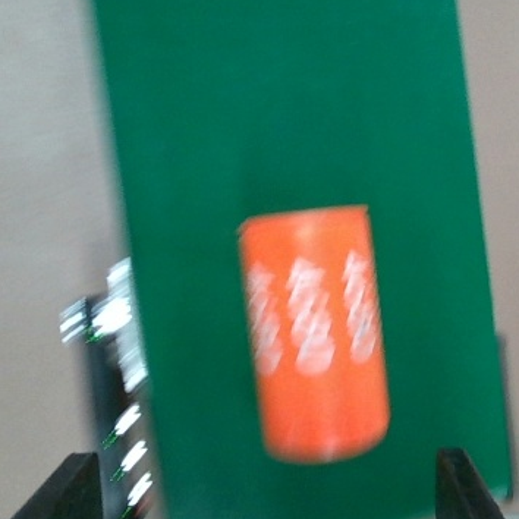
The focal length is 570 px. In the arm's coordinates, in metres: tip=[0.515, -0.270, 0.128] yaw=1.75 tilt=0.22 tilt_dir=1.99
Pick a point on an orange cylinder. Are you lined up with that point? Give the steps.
Orange cylinder: at (308, 260)
Where the gripper would land: (248, 397)
Offset right in the picture ≈ 0.016 m
Offset up in the picture ≈ 0.057 m
Picture right, in the arm's axes = (cos(yaw), sin(yaw)) = (cos(1.75), sin(1.75)) = (-0.178, 0.984)
Picture up, in the arm's axes = (-sin(yaw), cos(yaw)) = (-0.984, -0.178)
Move = offset right × picture right + offset up × picture up = 0.016 × (-0.178, 0.984) + 0.057 × (-0.984, -0.178) = (-0.059, 0.006) m
Goal = tip + move = (0.515, -0.270) + (-0.059, 0.006) = (0.456, -0.264) m
Distance to move = √((-0.059)² + 0.006²) = 0.059 m
Lined up (within 0.02 m)? 0.059 ≥ 0.02, so no
